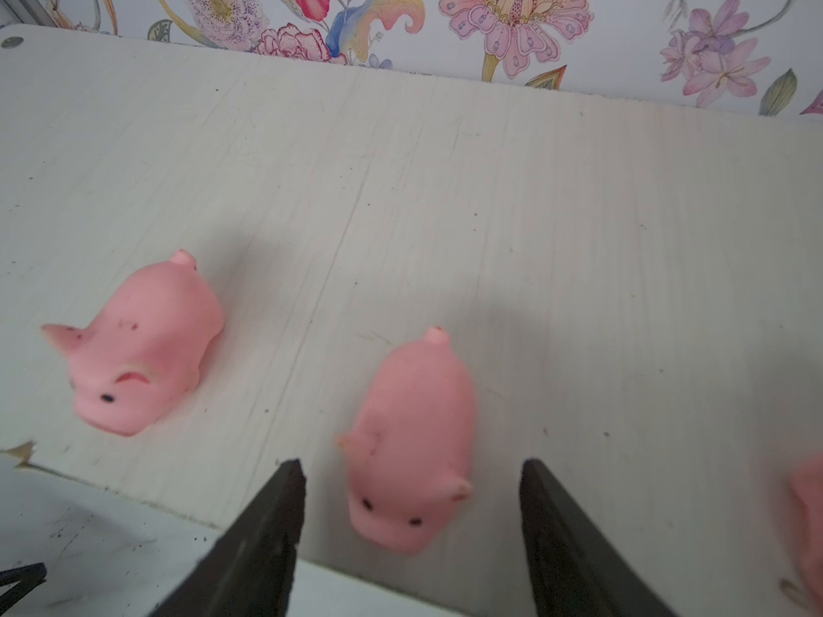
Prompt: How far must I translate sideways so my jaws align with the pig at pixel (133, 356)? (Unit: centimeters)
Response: 7.4 centimeters left.

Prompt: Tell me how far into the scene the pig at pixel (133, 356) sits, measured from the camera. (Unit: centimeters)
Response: Approx. 10.1 centimeters.

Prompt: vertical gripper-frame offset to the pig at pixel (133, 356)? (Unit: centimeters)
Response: 2.2 centimeters up.

